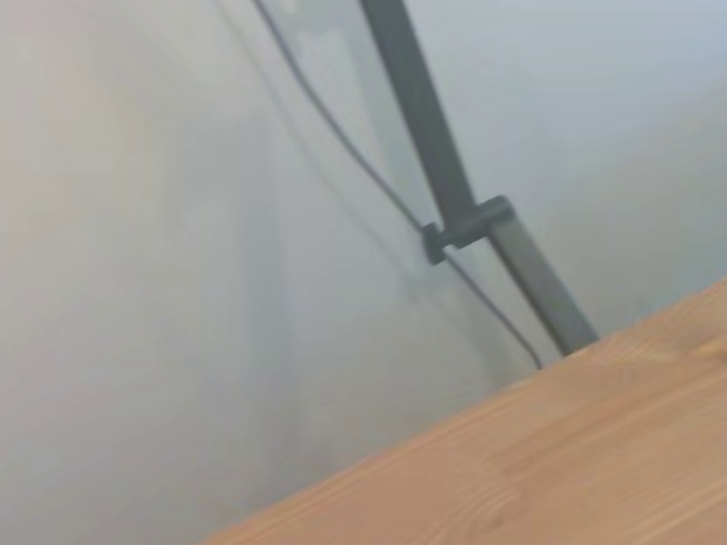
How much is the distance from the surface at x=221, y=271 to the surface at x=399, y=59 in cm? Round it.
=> 27
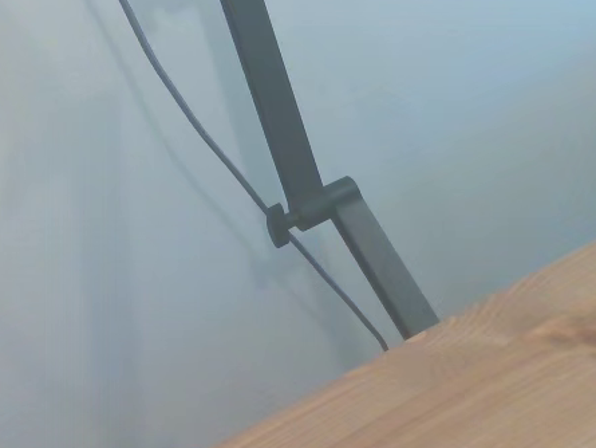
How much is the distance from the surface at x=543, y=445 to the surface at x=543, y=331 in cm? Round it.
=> 9
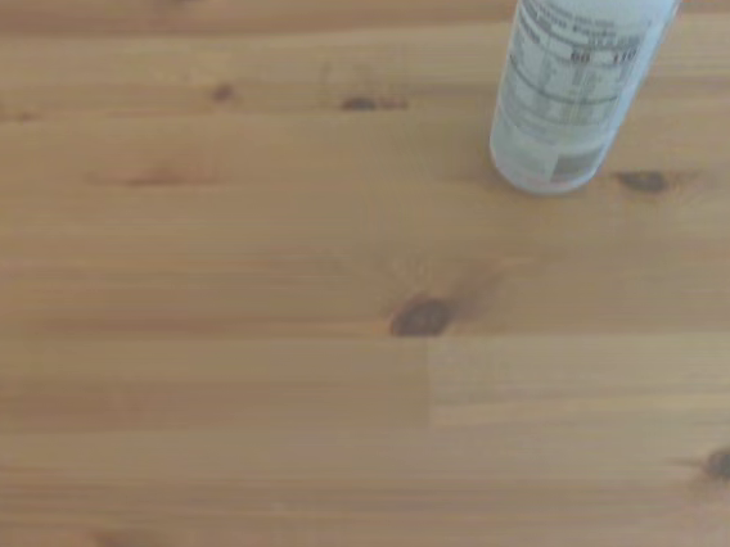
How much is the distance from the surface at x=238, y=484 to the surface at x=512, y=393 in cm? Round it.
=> 13
